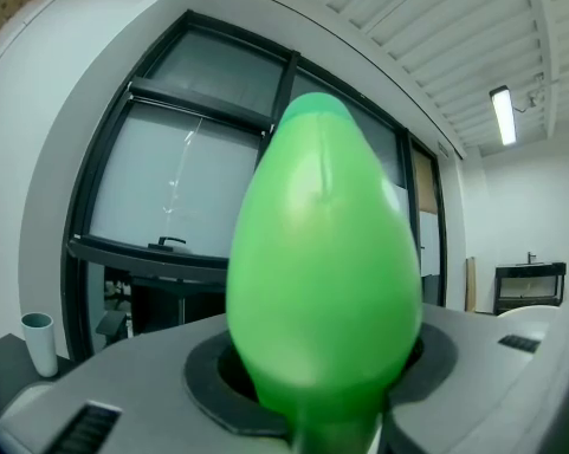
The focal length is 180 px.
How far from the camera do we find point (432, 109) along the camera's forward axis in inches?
55.29

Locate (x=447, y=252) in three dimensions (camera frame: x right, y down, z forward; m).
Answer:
(2.228, 0.428, 1.868)

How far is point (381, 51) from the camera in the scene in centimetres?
99.4

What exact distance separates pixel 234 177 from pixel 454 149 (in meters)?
3.177

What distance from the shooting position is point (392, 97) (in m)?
1.320

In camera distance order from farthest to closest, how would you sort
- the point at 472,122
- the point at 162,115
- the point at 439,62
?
the point at 472,122, the point at 439,62, the point at 162,115

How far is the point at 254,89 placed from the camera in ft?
3.467

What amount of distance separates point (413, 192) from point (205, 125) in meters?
2.004

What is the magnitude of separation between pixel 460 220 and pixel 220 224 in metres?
2.811

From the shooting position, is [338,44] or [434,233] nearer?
[338,44]

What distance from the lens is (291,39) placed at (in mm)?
967

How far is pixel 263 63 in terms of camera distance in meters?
1.090

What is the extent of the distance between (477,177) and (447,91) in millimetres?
1642

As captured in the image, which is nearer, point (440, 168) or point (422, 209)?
point (422, 209)

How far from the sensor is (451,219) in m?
1.848

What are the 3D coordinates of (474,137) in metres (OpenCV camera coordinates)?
(2.989, -1.373, 1.636)

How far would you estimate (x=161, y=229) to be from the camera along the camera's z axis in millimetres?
807

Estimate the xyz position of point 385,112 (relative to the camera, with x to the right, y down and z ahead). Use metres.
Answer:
(1.076, -1.259, 1.522)

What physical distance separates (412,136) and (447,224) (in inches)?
53.24

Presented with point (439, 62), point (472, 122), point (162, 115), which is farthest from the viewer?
point (472, 122)

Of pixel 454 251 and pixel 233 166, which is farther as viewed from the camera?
pixel 454 251

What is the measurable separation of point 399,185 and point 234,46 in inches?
80.35

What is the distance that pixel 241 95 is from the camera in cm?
101.2
